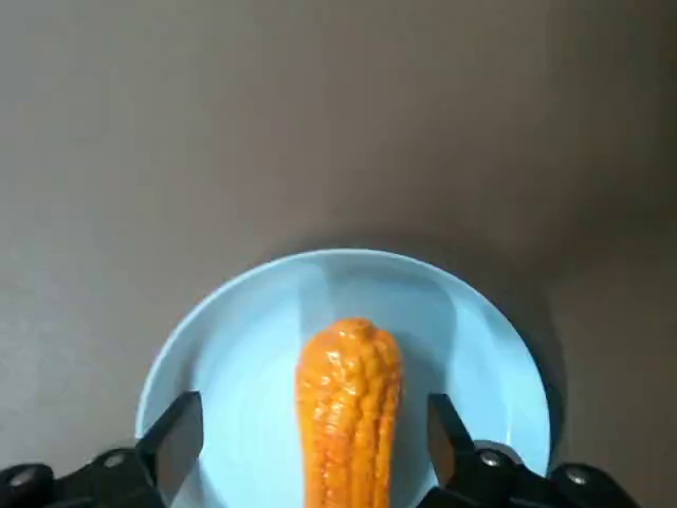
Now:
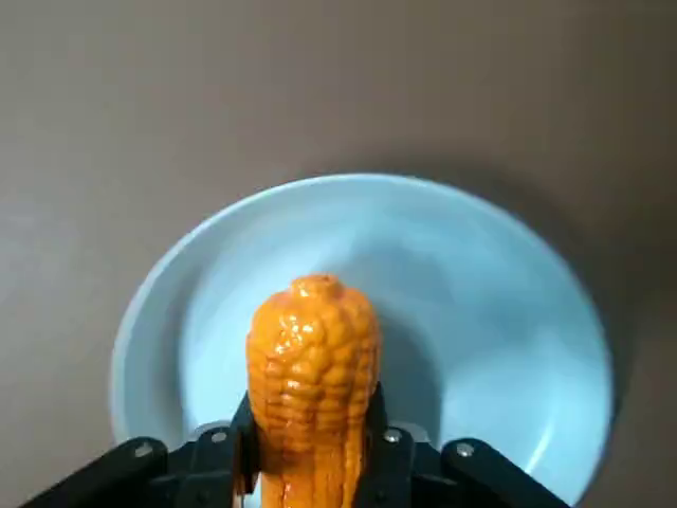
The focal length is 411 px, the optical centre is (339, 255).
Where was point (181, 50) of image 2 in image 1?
[164, 168]
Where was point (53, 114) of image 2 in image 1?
[65, 232]
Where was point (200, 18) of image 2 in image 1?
[176, 143]
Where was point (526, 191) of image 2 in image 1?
[451, 235]
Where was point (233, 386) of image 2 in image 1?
[239, 436]
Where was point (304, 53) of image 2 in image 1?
[260, 157]
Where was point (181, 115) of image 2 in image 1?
[169, 218]
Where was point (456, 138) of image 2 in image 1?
[389, 203]
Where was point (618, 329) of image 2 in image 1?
[550, 333]
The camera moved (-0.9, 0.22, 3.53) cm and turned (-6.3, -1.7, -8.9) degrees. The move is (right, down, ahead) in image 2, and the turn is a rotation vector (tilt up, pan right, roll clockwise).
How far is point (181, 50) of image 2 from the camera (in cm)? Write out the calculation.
Same point in image 1: (164, 168)
Lens distortion: small
Without the rotation = (164, 168) rotated by (6.3, 1.7, 8.9) degrees = (192, 95)
Disparity in y = 95 - 50 = 45 px
Pixels from centre = 95 - 255 = -160 px
Depth = (focal length * move down - pixels from centre * move ahead) / disparity = (411 * 0.22 - (-160) * 3.53) / 45 = (90.42 - (-564.8)) / 45 = 655.22 / 45 = 14.6 cm
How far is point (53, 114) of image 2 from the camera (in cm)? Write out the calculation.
Same point in image 1: (65, 232)
Lens distortion: small
Without the rotation = (65, 232) rotated by (6.3, 1.7, 8.9) degrees = (88, 146)
Disparity in x = 88 - 53 = 35 px
Pixels from centre = 88 - 339 = -251 px
Depth = (focal length * move right - pixels from centre * move ahead) / disparity = (411 * (-0.9) - (-251) * 3.53) / 35 = (-369.9 - (-886.03)) / 35 = 516.13 / 35 = 14.7 cm
